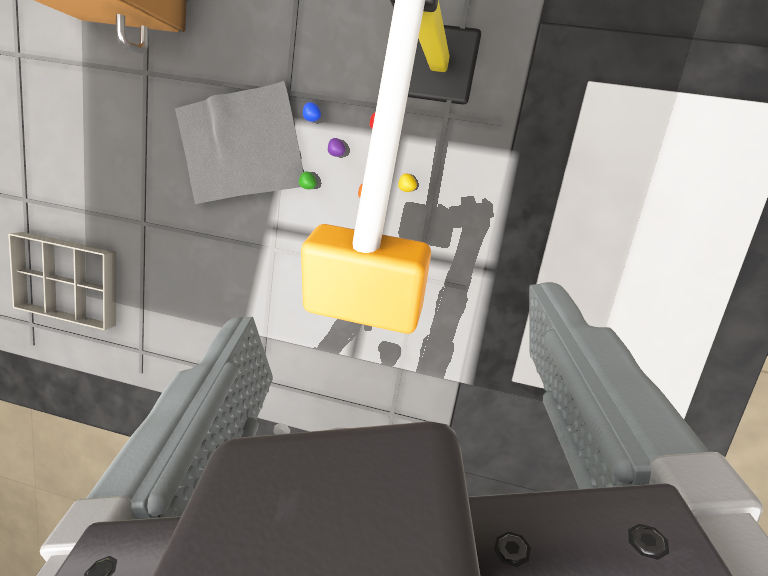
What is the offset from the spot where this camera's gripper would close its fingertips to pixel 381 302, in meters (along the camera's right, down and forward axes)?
(-0.005, -0.005, 0.194)

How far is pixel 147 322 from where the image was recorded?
2.420ft

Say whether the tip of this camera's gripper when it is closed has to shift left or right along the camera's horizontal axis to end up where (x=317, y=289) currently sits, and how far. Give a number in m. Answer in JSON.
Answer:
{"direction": "left", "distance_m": 0.057}

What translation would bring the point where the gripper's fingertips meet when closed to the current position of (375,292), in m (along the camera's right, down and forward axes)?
(-0.010, -0.013, 0.190)

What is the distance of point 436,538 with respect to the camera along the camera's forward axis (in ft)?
0.134

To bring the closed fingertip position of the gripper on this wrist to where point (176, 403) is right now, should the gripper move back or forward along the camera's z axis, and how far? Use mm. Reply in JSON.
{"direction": "back", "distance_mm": 41}

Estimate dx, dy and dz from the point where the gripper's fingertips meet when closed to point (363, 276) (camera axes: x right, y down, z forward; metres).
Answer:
(-0.019, -0.025, 0.184)

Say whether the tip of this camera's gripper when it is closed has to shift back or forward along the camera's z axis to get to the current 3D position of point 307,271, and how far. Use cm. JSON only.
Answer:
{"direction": "forward", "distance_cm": 19.4}

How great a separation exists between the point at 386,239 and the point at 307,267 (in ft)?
0.219

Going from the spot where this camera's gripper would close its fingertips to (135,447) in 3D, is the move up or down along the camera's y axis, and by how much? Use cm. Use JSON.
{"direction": "down", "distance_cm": 2.1}

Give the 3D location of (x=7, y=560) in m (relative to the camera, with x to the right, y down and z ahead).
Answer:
(-1.791, 1.296, 2.100)

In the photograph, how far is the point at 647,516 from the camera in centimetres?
6.2

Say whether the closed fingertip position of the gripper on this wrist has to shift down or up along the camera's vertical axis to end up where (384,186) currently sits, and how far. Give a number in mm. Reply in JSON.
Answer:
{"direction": "up", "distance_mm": 93}

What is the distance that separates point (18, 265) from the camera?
747mm

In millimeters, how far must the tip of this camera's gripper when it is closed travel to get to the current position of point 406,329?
204

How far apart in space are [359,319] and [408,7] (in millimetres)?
235

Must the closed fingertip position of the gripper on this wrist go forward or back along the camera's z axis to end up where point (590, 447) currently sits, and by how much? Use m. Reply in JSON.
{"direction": "back", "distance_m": 0.054}

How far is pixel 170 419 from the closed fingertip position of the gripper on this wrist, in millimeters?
75

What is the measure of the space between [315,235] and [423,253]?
0.286 ft

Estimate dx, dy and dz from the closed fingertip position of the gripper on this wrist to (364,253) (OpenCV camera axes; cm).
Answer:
(-1.8, -4.3, 17.9)
